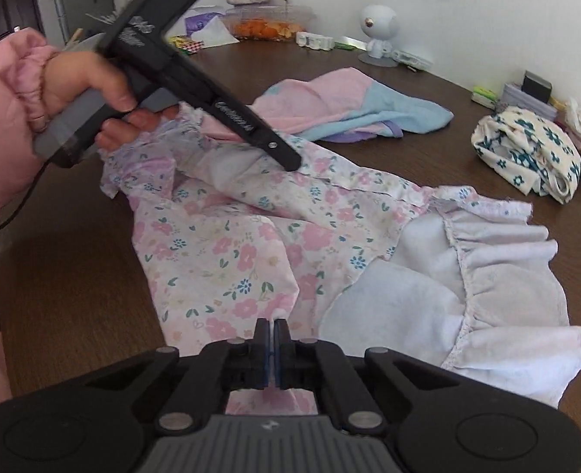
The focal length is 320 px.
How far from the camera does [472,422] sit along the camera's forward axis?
0.049 m

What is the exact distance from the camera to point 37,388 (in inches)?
6.19

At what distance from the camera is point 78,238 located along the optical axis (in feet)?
0.846

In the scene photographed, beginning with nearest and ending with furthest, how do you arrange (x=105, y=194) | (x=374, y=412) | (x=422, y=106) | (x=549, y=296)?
(x=374, y=412)
(x=549, y=296)
(x=105, y=194)
(x=422, y=106)

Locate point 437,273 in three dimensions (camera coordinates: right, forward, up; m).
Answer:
(0.108, 0.219, -0.026)

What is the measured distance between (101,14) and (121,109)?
319.7cm

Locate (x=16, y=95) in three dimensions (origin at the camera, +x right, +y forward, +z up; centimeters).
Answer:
(-20.6, 16.2, 11.2)

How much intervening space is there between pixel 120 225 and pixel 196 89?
0.506 ft

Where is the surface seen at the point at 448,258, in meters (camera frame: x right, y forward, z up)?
(0.122, 0.227, -0.016)

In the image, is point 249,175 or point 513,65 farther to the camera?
point 513,65

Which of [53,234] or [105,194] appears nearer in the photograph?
[53,234]

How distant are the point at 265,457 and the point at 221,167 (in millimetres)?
256

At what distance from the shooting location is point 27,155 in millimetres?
190

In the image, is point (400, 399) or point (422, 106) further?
point (422, 106)

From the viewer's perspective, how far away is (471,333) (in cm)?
17.5

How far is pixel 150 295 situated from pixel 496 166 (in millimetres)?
386

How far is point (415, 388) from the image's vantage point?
64mm

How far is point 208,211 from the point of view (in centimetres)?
25.8

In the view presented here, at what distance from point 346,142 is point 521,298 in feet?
0.814

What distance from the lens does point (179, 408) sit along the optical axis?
5.8 cm

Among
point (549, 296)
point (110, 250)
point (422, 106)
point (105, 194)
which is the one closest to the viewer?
point (549, 296)

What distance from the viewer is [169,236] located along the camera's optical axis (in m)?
0.234

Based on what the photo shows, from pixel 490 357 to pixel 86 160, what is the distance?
1.537 feet
